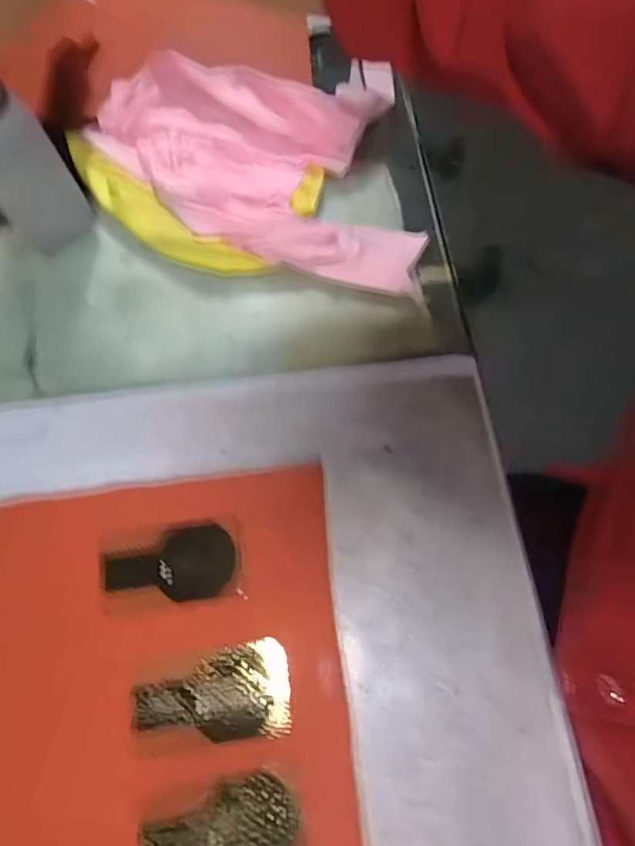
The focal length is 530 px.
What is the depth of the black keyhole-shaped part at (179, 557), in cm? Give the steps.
Edge pixels: (101, 576), (240, 556)
Real span ~ 8.7 cm
Apparent span = sqrt((240 - 101)**2 + (576 - 556)**2) = 140 px
Depth = focal length * real span / apparent span = 530 * 8.7 / 140 = 32.9 cm
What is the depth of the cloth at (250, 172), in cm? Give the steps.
Edge pixels: (84, 132), (416, 292)
Real span ~ 29.5 cm
Apparent span = sqrt((416 - 84)**2 + (292 - 132)**2) = 369 px
Depth = focal length * real span / apparent span = 530 * 29.5 / 369 = 42.4 cm
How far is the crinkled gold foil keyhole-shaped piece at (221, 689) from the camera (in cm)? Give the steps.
Edge pixels: (132, 701), (291, 685)
Real span ~ 9.3 cm
Apparent span = sqrt((291 - 132)**2 + (701 - 685)**2) = 160 px
Depth = focal length * real span / apparent span = 530 * 9.3 / 160 = 30.8 cm
